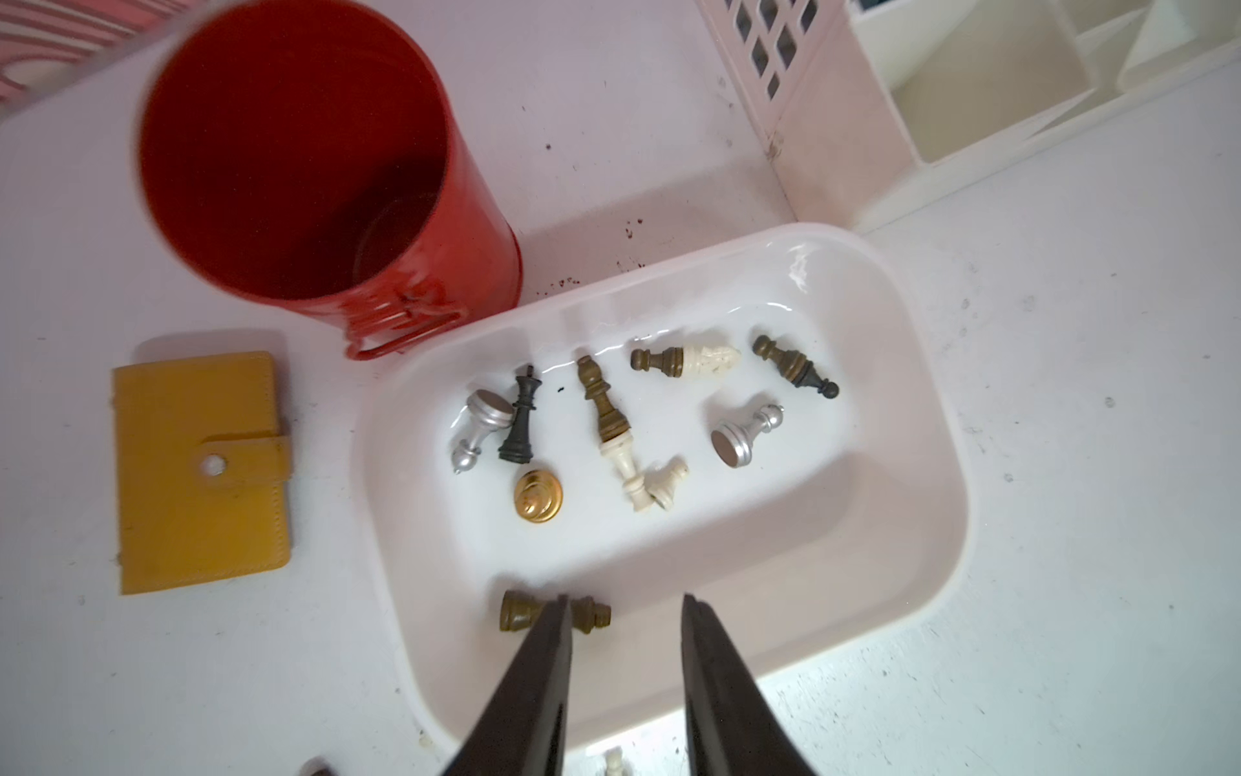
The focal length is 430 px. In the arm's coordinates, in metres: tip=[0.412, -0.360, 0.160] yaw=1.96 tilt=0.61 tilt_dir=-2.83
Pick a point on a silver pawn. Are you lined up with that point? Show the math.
Silver pawn: at (488, 408)
Spot straight below the gripper: (607, 519)
Error right in the picture ≈ -0.061 m
Error up in the picture ≈ 0.054 m
Picture right, in the arm's axes = (cos(yaw), sin(yaw)) = (cos(1.96), sin(1.96)) = (-0.379, 0.925)
Picture up, in the arm's axes = (-sin(yaw), cos(yaw)) = (-0.925, -0.379)
Move = error right · picture right + error up · picture up = -0.061 · (-0.379, 0.925) + 0.054 · (-0.925, -0.379) = (-0.027, -0.077) m
Goal = tip + move = (0.412, -0.360) + (-0.027, -0.077) = (0.385, -0.437) m
Distance to move = √((-0.027)² + (-0.077)²) = 0.082 m
Lined up (within 0.02 m)? 0.082 ≥ 0.02, so no
